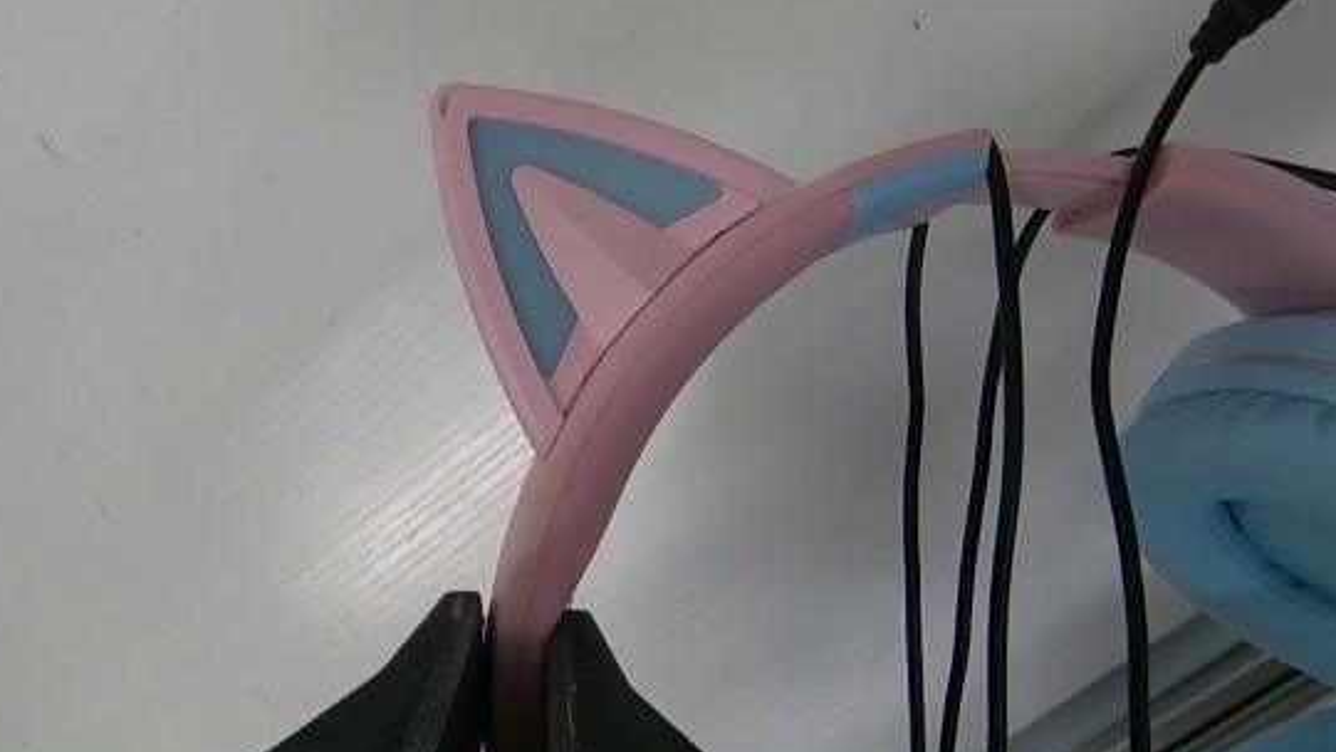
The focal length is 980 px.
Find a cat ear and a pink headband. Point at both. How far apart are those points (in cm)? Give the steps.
Cat ear: at (575, 201), depth ≈ 13.4 cm
Pink headband: at (597, 317), depth ≈ 13.3 cm
Offset across the image ≈ 1.7 cm
Depth offset = 13.4 − 13.3 = 0.1 cm
Total distance = √(offset across the image² + depth offset²) = √(1.7² + 0.1²) = 1.7 cm
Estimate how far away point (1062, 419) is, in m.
0.31
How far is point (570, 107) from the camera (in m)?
0.14
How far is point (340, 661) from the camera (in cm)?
36.8
